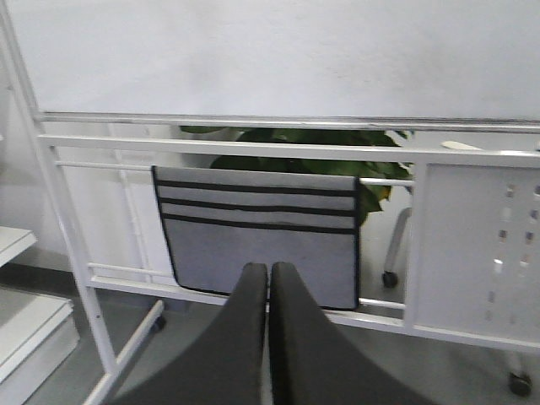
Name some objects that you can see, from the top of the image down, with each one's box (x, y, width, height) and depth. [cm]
1. white metal frame: [0, 1, 540, 404]; 89.0 cm
2. gray fabric panel: [154, 168, 205, 141]; 89.0 cm
3. white shelf: [0, 226, 36, 41]; 123.5 cm
4. white shelf: [0, 289, 78, 116]; 126.4 cm

